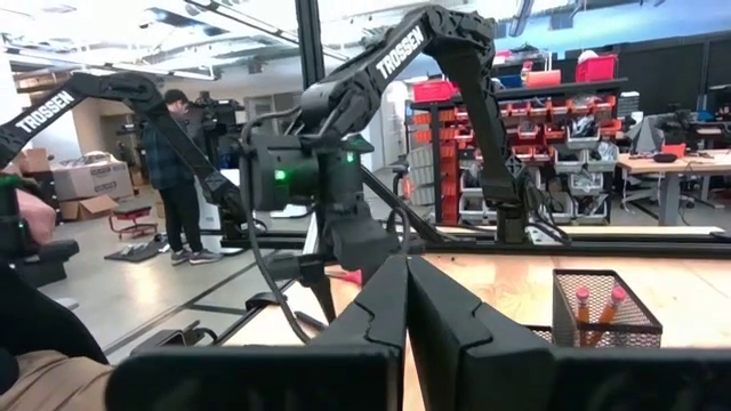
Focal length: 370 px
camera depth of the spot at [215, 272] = 3.0 meters
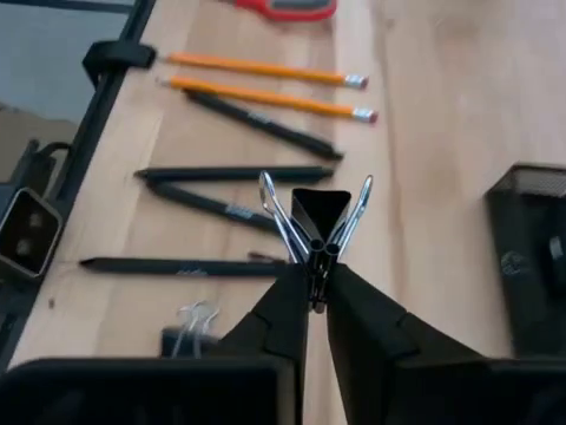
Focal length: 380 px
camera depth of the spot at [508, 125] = 0.3 meters
